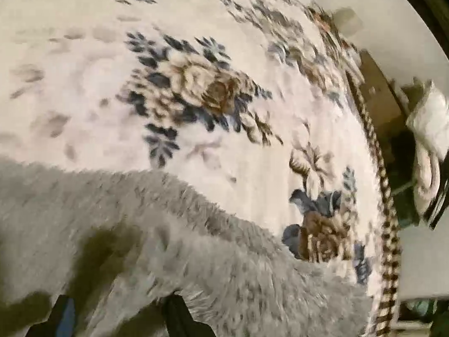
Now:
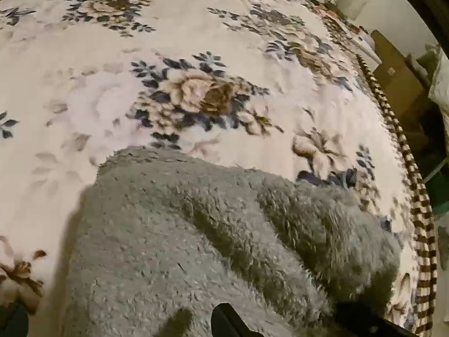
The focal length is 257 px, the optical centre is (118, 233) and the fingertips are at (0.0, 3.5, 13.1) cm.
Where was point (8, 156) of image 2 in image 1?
out of view
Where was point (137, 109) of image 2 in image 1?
[130, 91]
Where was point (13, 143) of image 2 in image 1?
out of view
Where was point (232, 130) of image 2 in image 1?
[234, 134]
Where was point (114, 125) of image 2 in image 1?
[102, 107]
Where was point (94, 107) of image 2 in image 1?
[77, 80]
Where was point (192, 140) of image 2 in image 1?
[193, 139]
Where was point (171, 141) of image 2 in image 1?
[168, 136]
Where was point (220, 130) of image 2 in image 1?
[223, 131]
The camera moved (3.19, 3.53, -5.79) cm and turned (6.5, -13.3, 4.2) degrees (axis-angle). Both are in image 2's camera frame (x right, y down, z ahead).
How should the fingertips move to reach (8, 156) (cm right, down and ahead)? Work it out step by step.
Match in image 1: out of view, so can't triangulate
Estimated depth ≈ 26.6 cm
Right of the camera ≈ -12.6 cm
Down from the camera ≈ -8.8 cm
Offset = (right, down, depth) - fingertips = (-12.6, -8.8, 26.6) - (0.0, 3.5, 13.1) = (-12.6, -12.3, 13.5) cm
Between the fingers? no
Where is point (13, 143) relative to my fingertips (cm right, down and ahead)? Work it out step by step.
Match in image 1: out of view, so can't triangulate
Estimated depth ≈ 27.1 cm
Right of the camera ≈ -12.4 cm
Down from the camera ≈ -10.5 cm
Offset = (right, down, depth) - fingertips = (-12.4, -10.5, 27.1) - (0.0, 3.5, 13.1) = (-12.4, -14.0, 14.0) cm
Between the fingers? no
